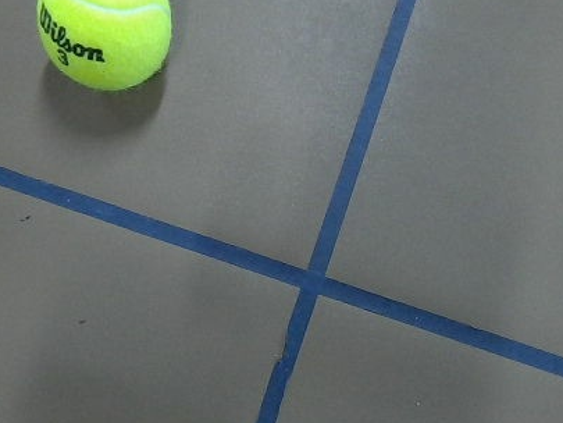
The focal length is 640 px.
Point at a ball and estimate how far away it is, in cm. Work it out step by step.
Pixel: (102, 7)
Opposite edges: (38, 20), (171, 20)
Span in pixels = 171 - 38 = 133 px
Real span ≈ 6.5 cm
Distance = focal length * real span / span in pixels = 640 * 6.5 / 133 = 31.3 cm
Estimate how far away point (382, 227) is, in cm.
35.3
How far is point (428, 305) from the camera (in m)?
0.347
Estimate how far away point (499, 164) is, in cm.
36.0
